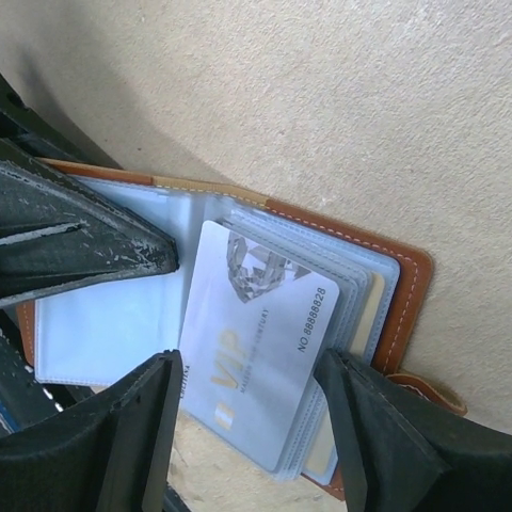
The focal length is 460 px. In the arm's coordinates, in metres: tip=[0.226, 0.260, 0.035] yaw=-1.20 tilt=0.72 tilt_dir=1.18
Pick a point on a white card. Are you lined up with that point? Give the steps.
White card: at (262, 301)
Spot straight below the gripper: (274, 328)
Offset right in the image ≈ -0.004 m
Offset up in the image ≈ 0.009 m
Image right, in the arm's axes = (cos(yaw), sin(yaw)) = (cos(-1.20), sin(-1.20)) = (0.362, -0.932)
Image up, in the arm's axes = (-sin(yaw), cos(yaw)) = (0.932, 0.362)
Move = offset right * image right + offset up * image up = -0.004 * (0.362, -0.932) + 0.009 * (0.932, 0.362) = (0.007, 0.007) m
Target = tip + move = (0.226, 0.260) + (0.007, 0.007) = (0.233, 0.267) m
Distance to move = sqrt(0.007^2 + 0.007^2) = 0.010 m
Lined up (within 0.02 m)? 0.010 < 0.02, so yes
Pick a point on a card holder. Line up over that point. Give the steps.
Card holder: at (177, 203)
Spot straight below the gripper: (274, 328)
Offset right in the image ≈ -0.040 m
Offset up in the image ≈ 0.039 m
Image right, in the arm's axes = (cos(yaw), sin(yaw)) = (cos(-1.20), sin(-1.20)) = (0.362, -0.932)
Image up, in the arm's axes = (-sin(yaw), cos(yaw)) = (0.932, 0.362)
Move = offset right * image right + offset up * image up = -0.040 * (0.362, -0.932) + 0.039 * (0.932, 0.362) = (0.022, 0.051) m
Target = tip + move = (0.226, 0.260) + (0.022, 0.051) = (0.248, 0.311) m
Distance to move = sqrt(0.022^2 + 0.051^2) = 0.056 m
Lined up before the move (within 0.02 m)? 0.056 >= 0.02, so no
